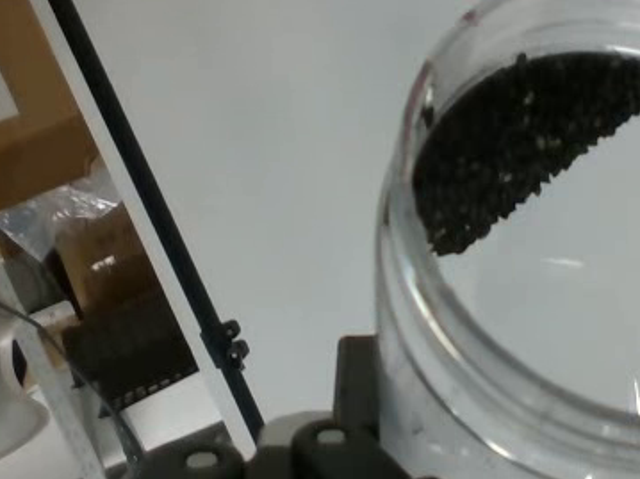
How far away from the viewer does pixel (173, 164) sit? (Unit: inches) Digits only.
43.0
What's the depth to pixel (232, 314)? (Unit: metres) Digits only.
1.119
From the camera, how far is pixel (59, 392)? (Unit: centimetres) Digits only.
241.8
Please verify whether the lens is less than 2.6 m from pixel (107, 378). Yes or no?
yes
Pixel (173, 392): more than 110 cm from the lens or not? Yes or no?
yes
